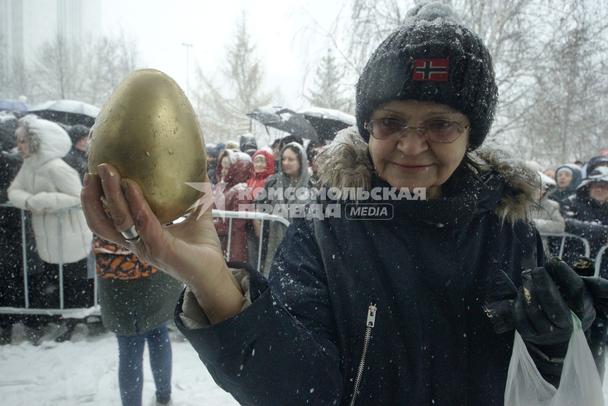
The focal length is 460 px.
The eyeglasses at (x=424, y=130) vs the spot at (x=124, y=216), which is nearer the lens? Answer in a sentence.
Looking at the eyeglasses at (x=424, y=130) and the spot at (x=124, y=216), what sits nearer the lens is the spot at (x=124, y=216).
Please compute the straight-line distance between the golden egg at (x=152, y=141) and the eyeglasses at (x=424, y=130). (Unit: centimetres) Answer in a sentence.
The eyeglasses at (x=424, y=130) lie at a distance from the golden egg at (x=152, y=141) of about 39.7 cm.
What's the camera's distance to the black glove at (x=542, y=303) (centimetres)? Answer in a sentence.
The black glove at (x=542, y=303) lies at roughly 64.1 cm from the camera.
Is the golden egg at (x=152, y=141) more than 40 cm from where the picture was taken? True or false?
true
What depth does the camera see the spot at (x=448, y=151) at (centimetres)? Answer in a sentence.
The z-distance from the camera to the spot at (x=448, y=151) is 71.5 cm.
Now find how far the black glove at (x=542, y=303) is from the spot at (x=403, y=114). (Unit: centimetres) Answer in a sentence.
As the crow flies, the spot at (x=403, y=114) to the black glove at (x=542, y=303) is 33.4 cm.
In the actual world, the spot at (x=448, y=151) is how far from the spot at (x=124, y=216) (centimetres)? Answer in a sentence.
The Euclidean distance from the spot at (x=448, y=151) to the spot at (x=124, y=216) measures 47.7 cm.
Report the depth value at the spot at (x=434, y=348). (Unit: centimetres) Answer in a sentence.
The spot at (x=434, y=348) has a depth from the camera of 69.5 cm.
